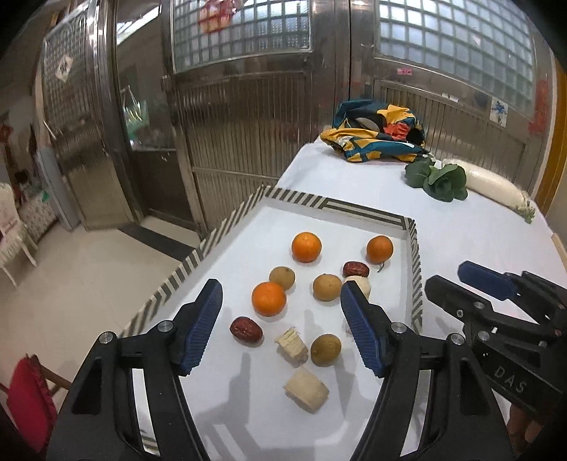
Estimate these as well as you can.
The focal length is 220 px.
<question>Which lies at a shorter distance from the camera: the spot at (229, 202) or the tray at (414, 248)?</question>
<answer>The tray at (414, 248).</answer>
<question>Which lies at a shorter distance from the camera: the spot at (418, 213) or the bright folded cloth at (375, 136)?</question>
<answer>The spot at (418, 213).</answer>
<question>Which lies at a shorter distance from the camera: the spot at (342, 331) or the spot at (129, 199)?</question>
<answer>The spot at (342, 331).</answer>
<question>Which lies at a shorter distance from the camera: the spot at (370, 383) or the spot at (323, 111)?</question>
<answer>The spot at (370, 383).</answer>
<question>Along the viewing direction, how far away is the spot at (277, 399) (centimetres)?</question>
<answer>13.4 cm.</answer>
<question>How far is the bright folded cloth at (375, 136) to the tray at (414, 248) (centimetres)?</question>
<answer>36.5 cm.</answer>
